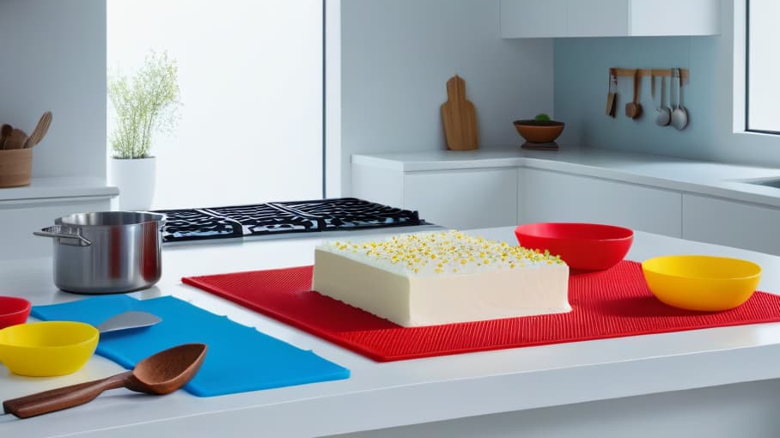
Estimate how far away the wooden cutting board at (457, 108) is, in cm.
547.3
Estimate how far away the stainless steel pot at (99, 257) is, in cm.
193.8
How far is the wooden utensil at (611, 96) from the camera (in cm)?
541.0
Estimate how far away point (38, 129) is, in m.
4.238
